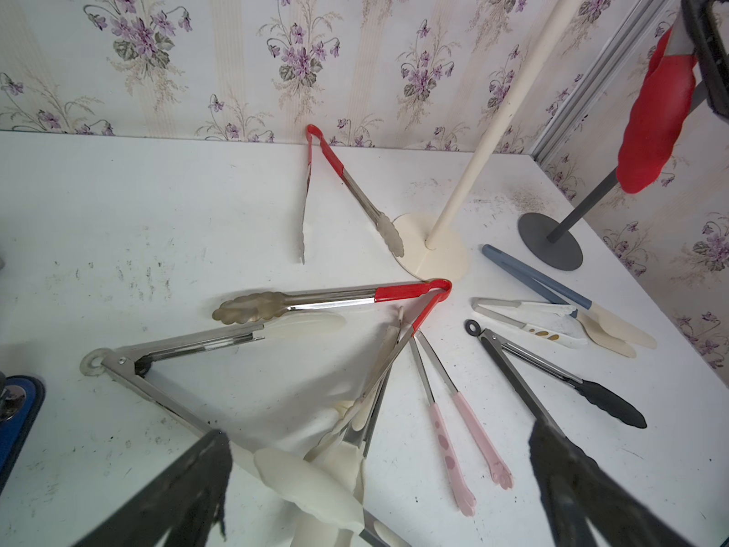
the point at (374, 399) depth (centimeters):
31
distance camera to the point at (491, 290) (centimeters):
48
closer: the point at (358, 443) or the point at (33, 20):
point at (358, 443)
depth to the point at (214, 379) (centimeters):
32
more distant of the point at (213, 133) / the point at (57, 475):
point at (213, 133)
